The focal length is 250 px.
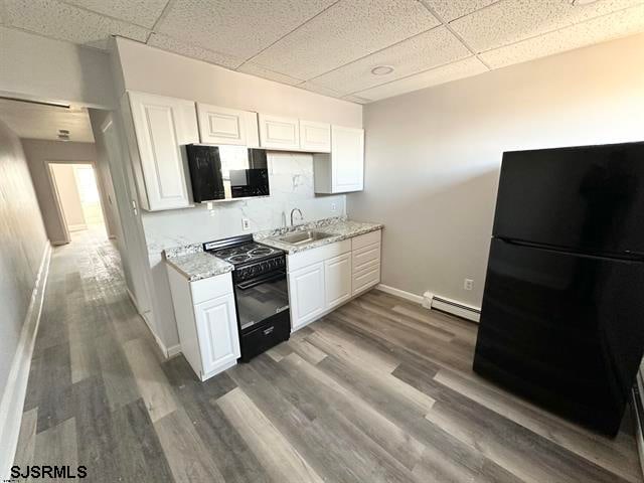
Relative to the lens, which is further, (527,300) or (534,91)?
(534,91)

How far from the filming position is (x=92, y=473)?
4.64 feet

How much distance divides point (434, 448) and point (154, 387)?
204 cm

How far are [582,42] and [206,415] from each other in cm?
372

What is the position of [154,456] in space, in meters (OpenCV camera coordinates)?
(-0.98, 1.26, 1.50)

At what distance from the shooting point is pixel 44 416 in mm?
1780

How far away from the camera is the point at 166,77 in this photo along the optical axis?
190cm

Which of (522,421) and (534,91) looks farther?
(534,91)

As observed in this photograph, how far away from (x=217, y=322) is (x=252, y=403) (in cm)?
63

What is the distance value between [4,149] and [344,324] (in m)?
5.77

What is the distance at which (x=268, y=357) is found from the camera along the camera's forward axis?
2.32 meters

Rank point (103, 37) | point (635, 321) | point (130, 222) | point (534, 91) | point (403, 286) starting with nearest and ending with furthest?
point (635, 321)
point (103, 37)
point (534, 91)
point (130, 222)
point (403, 286)

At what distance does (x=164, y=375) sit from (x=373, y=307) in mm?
2226

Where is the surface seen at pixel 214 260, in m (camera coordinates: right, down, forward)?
(-0.90, 0.16, 2.13)

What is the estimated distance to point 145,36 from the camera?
1668 mm

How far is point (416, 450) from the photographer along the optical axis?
1516mm

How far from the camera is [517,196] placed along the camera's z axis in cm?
164

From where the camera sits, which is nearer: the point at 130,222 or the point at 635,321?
the point at 635,321

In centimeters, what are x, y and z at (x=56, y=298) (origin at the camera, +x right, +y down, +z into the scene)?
(-374, 80, 359)

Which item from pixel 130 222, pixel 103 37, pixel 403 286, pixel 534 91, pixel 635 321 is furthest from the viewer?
pixel 403 286

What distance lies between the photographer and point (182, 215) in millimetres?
2217

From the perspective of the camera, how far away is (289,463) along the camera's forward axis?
1.46m

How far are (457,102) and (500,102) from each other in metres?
0.38
